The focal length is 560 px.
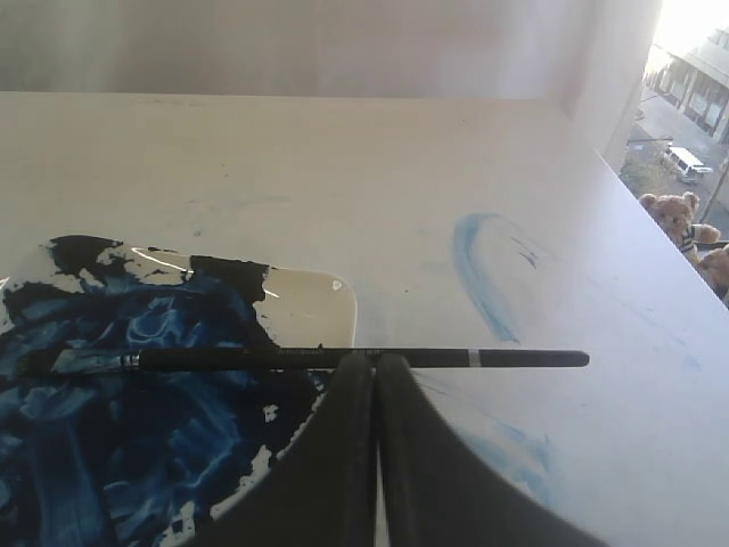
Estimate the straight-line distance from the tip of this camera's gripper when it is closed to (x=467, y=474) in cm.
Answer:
4.8

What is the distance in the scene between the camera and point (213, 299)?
378mm

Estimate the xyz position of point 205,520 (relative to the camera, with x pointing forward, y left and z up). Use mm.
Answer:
(256, 72, -123)

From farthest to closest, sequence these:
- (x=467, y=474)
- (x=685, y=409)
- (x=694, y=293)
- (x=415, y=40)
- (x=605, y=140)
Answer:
(x=605, y=140) > (x=415, y=40) > (x=694, y=293) > (x=685, y=409) > (x=467, y=474)

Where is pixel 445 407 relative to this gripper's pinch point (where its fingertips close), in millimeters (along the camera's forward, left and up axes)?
(195, -44, -55)

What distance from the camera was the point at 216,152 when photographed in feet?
1.899

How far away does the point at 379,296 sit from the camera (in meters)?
0.394

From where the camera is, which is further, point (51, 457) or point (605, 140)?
point (605, 140)

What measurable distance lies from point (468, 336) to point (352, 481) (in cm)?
29.8

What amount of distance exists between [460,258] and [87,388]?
26.7cm

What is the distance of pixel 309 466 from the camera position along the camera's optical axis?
7.8cm

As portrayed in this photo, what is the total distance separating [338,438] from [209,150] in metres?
0.536

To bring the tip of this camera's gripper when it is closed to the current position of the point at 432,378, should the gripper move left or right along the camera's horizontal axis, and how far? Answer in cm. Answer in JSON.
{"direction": "right", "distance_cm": 3.9}

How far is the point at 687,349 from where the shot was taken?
1.168ft

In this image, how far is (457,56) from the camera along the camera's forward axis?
756mm

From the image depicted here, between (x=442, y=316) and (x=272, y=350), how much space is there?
119 mm

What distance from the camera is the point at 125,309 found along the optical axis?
0.370 m

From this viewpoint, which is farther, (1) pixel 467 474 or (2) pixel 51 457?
(2) pixel 51 457

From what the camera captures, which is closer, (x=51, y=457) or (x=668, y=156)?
(x=51, y=457)

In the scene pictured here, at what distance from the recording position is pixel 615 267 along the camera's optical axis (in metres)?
0.427

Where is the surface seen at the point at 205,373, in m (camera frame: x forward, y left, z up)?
(0.327, 0.092, -0.072)

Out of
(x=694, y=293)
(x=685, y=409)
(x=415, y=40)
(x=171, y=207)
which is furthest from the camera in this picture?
(x=415, y=40)

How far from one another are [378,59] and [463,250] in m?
0.412

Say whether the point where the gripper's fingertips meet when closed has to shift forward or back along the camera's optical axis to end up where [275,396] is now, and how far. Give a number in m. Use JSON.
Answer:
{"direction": "forward", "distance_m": 0.193}

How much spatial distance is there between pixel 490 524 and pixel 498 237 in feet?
1.348

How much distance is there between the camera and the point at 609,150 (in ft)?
2.690

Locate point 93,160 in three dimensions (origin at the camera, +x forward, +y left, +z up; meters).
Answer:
(0.559, 0.267, 0.088)
